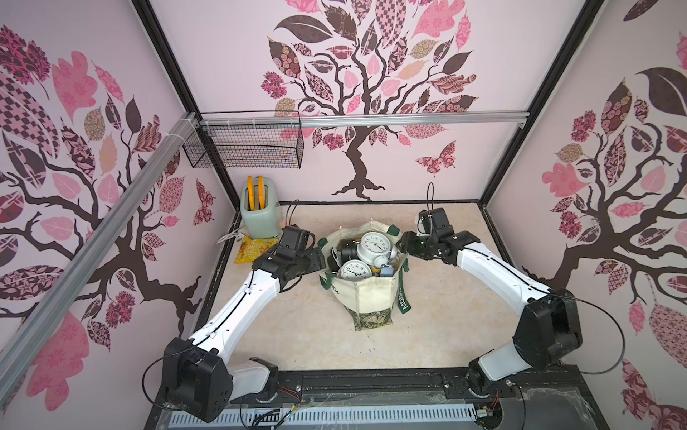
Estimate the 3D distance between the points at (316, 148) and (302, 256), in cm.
53.3
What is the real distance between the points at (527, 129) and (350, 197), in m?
0.76
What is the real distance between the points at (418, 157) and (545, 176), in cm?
46.2
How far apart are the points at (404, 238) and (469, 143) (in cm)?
57.3
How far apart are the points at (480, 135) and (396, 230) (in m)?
0.56
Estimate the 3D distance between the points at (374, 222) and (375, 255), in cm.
11.3
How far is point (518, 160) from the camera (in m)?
1.05
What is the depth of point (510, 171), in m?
1.10
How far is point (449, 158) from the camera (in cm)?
112.6
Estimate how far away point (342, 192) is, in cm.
124.4
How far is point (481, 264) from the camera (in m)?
0.55
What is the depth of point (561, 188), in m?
0.83
